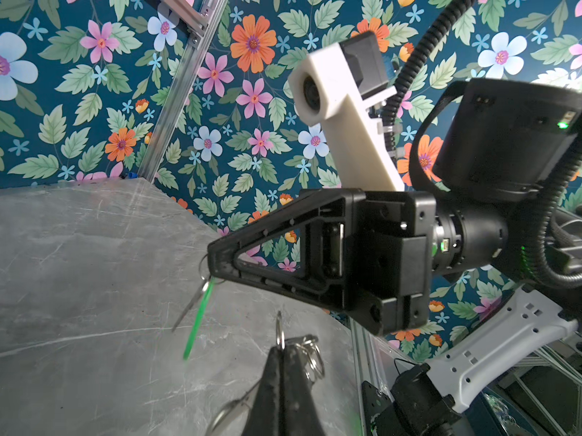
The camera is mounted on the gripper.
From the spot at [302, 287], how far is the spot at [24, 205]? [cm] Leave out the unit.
51.5
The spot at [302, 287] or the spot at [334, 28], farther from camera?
spot at [334, 28]
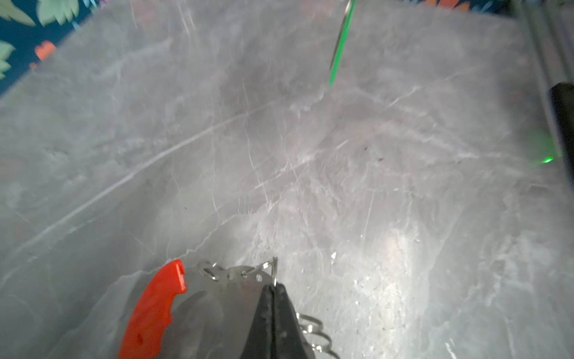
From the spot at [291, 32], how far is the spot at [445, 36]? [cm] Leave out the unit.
25.1
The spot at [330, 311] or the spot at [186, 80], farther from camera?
spot at [186, 80]
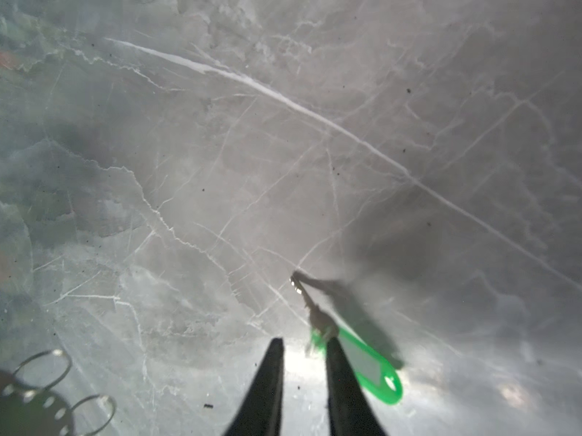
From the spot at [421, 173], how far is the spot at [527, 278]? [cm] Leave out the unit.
5.8
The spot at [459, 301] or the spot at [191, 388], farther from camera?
spot at [191, 388]
